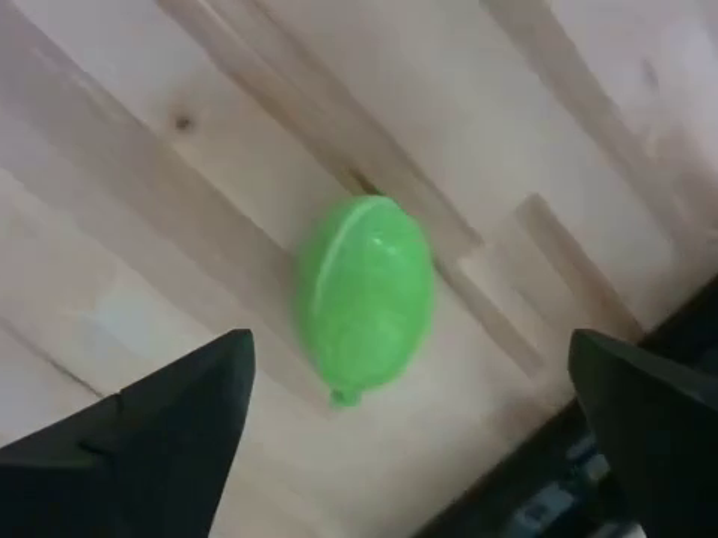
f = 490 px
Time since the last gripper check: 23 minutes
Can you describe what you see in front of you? A shiny green lime-shaped object lies on a pale wooden surface, with dark gripper fingers on either side and a blurry black object at the lower right.
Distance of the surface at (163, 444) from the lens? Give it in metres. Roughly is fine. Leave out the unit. 0.07
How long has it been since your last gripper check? It has been 23 minutes since my last gripper check.
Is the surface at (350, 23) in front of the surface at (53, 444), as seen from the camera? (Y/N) N
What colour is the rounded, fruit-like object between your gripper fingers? Bright green
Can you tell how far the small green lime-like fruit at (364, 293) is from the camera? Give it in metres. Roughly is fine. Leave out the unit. 0.17
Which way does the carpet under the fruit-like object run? It's not carpet; it's a wooden surface.
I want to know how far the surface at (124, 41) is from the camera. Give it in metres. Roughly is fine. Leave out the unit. 0.16
